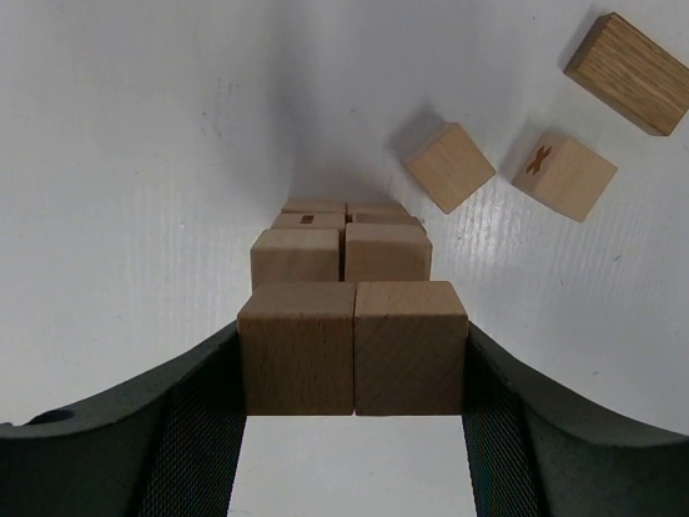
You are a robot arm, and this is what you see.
### Would the marked cube located at [295, 325] be narrow enough for fingers opened to 6cm? (Y/N)
Y

### relative to the camera, is the marked cube located at [295, 325] farther or closer than the oak block located at [619, 65]?
closer

### Look at the plain cube located at [411, 325]: is the marked cube located at [295, 325] to its left or its right in the photo?
left

### If the oak block located at [619, 65] were pushed to the plain cube located at [411, 325], would it move closer to the viewer or farther from the viewer?
closer

### Image-space vertical direction of the plain cube located at [411, 325] relative to the oak block located at [619, 65]: up or down?
down

### Assuming the marked cube located at [295, 325] stays put, should the oak block located at [619, 65] be carried down or up in the picture to reach it?
down

